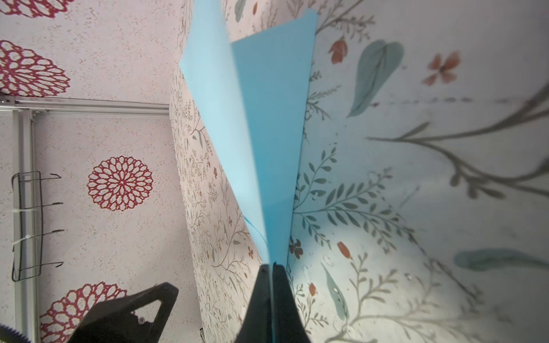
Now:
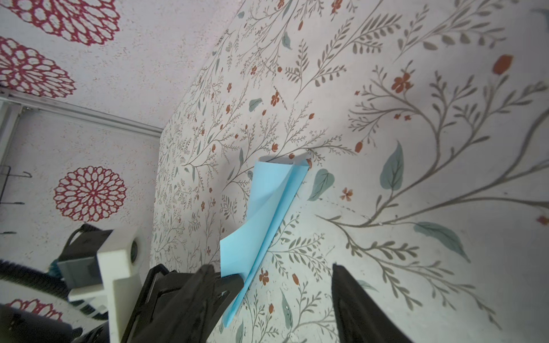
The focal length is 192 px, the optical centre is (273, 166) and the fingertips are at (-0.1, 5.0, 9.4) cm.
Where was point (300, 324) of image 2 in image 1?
[362, 317]
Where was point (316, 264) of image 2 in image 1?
[381, 224]
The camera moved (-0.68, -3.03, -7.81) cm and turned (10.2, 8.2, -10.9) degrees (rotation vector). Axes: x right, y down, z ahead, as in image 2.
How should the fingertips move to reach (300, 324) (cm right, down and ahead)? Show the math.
Match in image 1: (362, 317)
Lens distortion: small
Corrected for the turn = (362, 317) rotated by (-10.2, -8.2, 10.9) degrees = (307, 387)
Shift in y = 387 − 324 = 63 px
Pixels from centre = 387 − 166 = 221 px
Depth = (focal length × move down − pixels from centre × move ahead) / shift = (192 × (-3.03) − 221 × (-7.81)) / 63 = (-581.76 − (-1726.01)) / 63 = 1144.25 / 63 = 18.2 cm
Right of the camera ≈ 2.6 cm
Down from the camera ≈ 14.0 cm
Offset = (right, down, depth) − fingertips = (2.6, 14.0, 18.2) − (-0.1, 5.0, 9.4) = (2.7, 9.0, 8.8) cm
Would closing now pinch that exact spot? no
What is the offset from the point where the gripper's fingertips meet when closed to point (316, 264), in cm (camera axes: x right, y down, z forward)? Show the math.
Match in image 1: (381, 224)
Lens distortion: small
Corrected for the turn = (381, 224) rotated by (-10.2, -8.2, 10.9) degrees = (338, 276)
Shift in x = 338 − 316 = 22 px
Pixels from centre = 338 − 273 = 65 px
Depth = (focal length × move right − pixels from centre × move ahead) / shift = (192 × (-0.68) − 65 × (-7.81)) / 22 = (-130.56 − (-507.65)) / 22 = 377.09 / 22 = 17.1 cm
Right of the camera ≈ 3.9 cm
Down from the camera ≈ 8.1 cm
Offset = (right, down, depth) − fingertips = (3.9, 8.1, 17.1) − (-0.1, 5.0, 9.4) = (4.0, 3.1, 7.7) cm
Would closing now pinch that exact spot? no
